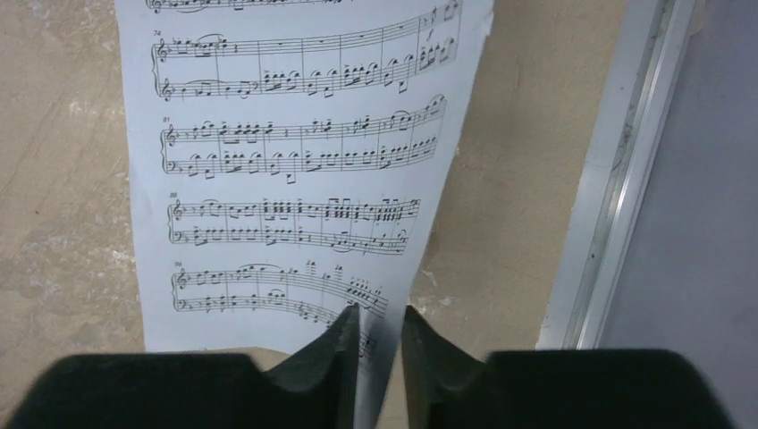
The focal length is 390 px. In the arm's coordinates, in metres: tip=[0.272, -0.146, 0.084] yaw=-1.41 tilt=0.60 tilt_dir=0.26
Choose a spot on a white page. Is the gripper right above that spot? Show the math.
White page: pixel (296, 97)
Going straight down, the gripper lands at: (389, 263)
Gap right in the picture ≈ -0.048 m
Gap up in the picture ≈ 0.091 m
Picture right, in the arm's axes = (cos(yaw), sin(yaw)) = (cos(-1.41), sin(-1.41)) = (0.160, -0.987)
Picture up, in the arm's axes = (-sin(yaw), cos(yaw)) = (0.987, 0.160)
Move = gap right * picture right + gap up * picture up = -0.048 * (0.160, -0.987) + 0.091 * (0.987, 0.160) = (0.082, 0.062) m
Goal = tip + move = (0.272, -0.146) + (0.082, 0.062) = (0.354, -0.084) m
Distance to move = sqrt(0.082^2 + 0.062^2) = 0.103 m
Lined up (within 0.02 m)? 0.103 >= 0.02, so no
